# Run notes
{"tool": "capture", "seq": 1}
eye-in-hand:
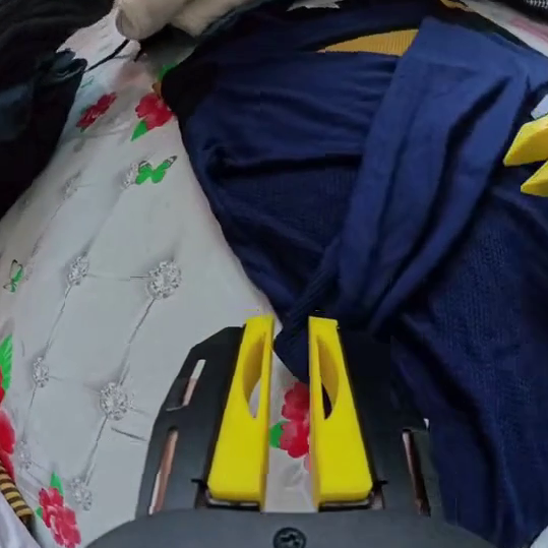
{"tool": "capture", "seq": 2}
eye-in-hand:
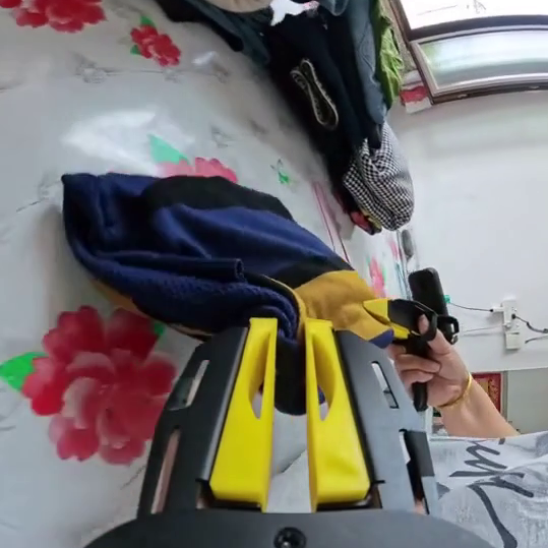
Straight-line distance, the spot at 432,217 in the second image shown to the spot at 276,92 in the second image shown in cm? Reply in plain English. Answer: A string stretched from the spot at 432,217 in the second image shown to the spot at 276,92 in the second image shown would measure 167.1 cm.
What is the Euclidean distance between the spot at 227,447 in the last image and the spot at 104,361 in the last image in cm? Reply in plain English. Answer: The estimated distance from the spot at 104,361 in the last image to the spot at 227,447 in the last image is 18.4 cm.
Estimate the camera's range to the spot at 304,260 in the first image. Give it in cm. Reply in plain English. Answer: The range from the camera to the spot at 304,260 in the first image is 20.7 cm.
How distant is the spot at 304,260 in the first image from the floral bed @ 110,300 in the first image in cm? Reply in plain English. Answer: The estimated distance from the spot at 304,260 in the first image to the floral bed @ 110,300 in the first image is 18.9 cm.
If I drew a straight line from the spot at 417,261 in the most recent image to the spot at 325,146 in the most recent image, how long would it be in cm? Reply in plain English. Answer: As the crow flies, the spot at 417,261 in the most recent image to the spot at 325,146 in the most recent image is 145.5 cm.
